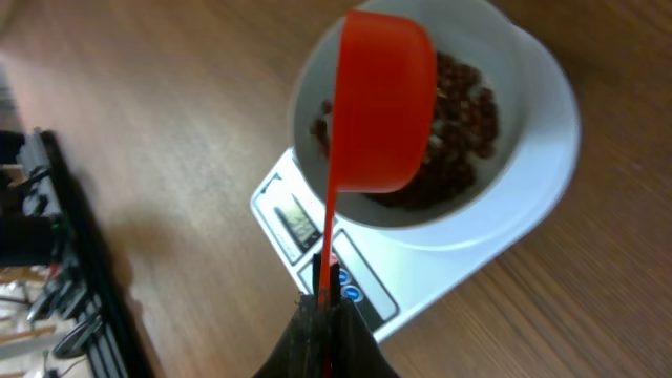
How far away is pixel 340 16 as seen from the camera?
29.1cm

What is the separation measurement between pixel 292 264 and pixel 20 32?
759 mm

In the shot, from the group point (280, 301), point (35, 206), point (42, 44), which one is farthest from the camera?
point (42, 44)

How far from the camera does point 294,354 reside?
62 mm

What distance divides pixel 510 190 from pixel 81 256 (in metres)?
0.464

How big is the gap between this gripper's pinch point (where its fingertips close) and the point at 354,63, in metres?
0.072

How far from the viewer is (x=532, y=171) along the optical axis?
0.175 metres

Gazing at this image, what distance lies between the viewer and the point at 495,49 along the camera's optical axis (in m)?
0.167

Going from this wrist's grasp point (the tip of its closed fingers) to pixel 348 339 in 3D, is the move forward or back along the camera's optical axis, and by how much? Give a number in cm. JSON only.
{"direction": "back", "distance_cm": 2.8}

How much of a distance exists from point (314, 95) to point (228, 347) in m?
0.243

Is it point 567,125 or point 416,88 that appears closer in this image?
point 416,88

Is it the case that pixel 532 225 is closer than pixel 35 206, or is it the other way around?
pixel 532 225

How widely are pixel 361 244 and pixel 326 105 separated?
0.095m

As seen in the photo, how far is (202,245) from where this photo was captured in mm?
340

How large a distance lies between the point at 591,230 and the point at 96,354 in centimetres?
47.5

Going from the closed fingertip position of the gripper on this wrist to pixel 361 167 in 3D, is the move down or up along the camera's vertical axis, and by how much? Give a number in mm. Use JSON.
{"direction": "up", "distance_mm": 41}

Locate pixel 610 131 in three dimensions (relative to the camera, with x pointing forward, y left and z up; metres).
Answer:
(0.193, -0.159, 0.032)

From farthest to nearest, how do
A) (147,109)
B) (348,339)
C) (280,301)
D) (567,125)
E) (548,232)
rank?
(147,109)
(280,301)
(548,232)
(567,125)
(348,339)

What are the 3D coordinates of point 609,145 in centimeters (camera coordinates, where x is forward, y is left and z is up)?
(19.2, -15.8, 2.5)

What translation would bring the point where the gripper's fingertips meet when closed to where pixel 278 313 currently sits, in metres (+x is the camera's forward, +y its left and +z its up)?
(0.192, 0.046, -0.071)

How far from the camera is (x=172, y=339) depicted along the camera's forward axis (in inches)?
13.62

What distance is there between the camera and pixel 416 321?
0.760 feet

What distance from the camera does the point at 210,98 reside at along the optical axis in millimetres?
359

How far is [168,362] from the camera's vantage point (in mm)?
346

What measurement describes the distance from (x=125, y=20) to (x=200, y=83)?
0.668ft

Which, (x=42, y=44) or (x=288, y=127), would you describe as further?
(x=42, y=44)

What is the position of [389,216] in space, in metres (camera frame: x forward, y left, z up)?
(0.179, -0.029, -0.015)
